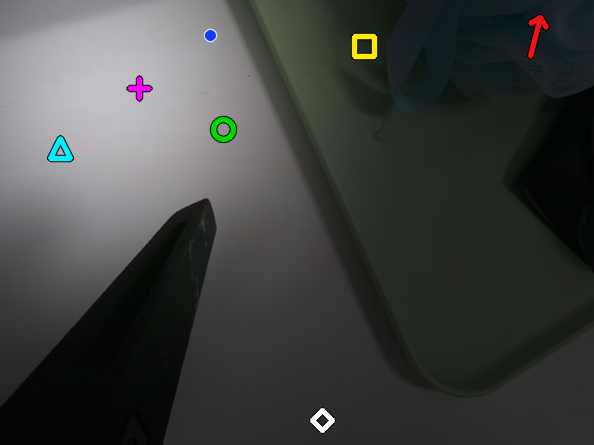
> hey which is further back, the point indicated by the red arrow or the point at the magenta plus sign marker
the point at the magenta plus sign marker
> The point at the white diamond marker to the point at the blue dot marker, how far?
180 millimeters
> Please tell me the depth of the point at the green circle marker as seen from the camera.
225 millimeters
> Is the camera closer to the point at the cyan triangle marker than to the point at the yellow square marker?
yes
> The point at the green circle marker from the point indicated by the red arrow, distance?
138 millimeters
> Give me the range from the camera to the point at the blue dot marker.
230 millimeters
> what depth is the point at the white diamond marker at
213 millimeters
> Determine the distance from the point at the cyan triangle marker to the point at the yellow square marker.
144 millimeters
